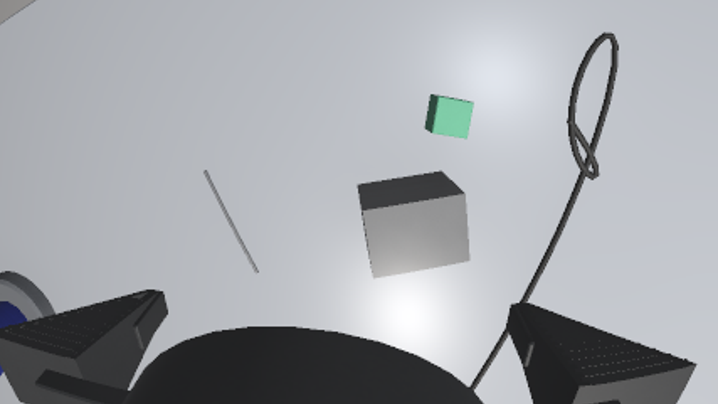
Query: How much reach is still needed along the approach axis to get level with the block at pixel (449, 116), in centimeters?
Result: approximately 16.7 cm
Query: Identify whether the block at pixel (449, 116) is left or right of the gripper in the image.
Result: right
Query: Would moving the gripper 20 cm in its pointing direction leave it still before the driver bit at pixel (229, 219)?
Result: no
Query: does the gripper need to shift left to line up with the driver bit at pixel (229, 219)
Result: yes
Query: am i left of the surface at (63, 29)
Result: no
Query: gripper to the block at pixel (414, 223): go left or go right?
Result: right
